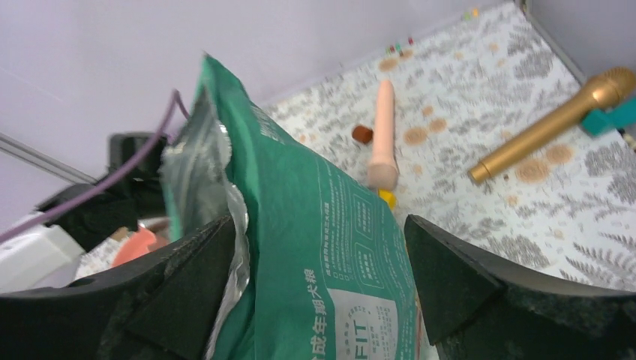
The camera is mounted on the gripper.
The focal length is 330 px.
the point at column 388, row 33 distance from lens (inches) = 26.7
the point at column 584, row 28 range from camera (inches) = 18.9
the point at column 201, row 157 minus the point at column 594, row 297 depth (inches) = 5.0
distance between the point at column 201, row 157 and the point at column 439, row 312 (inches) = 5.3
